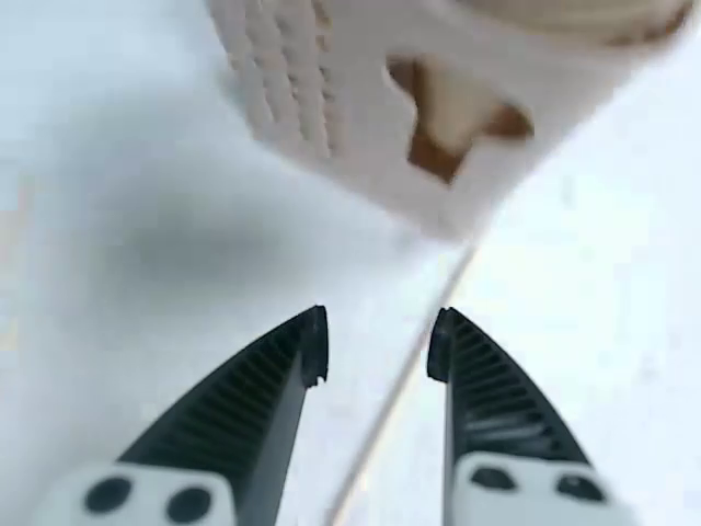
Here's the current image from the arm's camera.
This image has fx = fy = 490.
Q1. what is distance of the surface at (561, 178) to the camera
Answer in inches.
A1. 11 inches.

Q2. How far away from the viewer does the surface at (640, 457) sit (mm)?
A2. 233 millimeters.

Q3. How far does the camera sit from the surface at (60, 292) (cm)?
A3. 25 centimeters.

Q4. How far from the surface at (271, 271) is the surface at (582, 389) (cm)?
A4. 16 centimeters.

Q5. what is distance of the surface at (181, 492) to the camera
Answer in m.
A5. 0.07 meters.

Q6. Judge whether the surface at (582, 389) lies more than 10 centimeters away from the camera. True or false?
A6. True.

